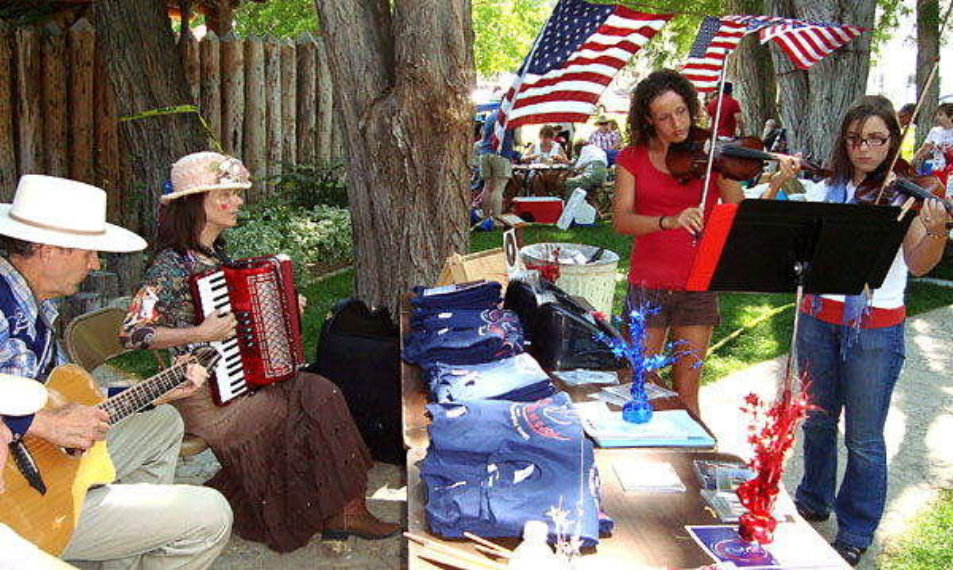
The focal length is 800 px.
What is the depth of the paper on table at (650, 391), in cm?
328.5
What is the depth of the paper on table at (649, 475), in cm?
258.2
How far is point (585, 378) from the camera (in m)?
3.43
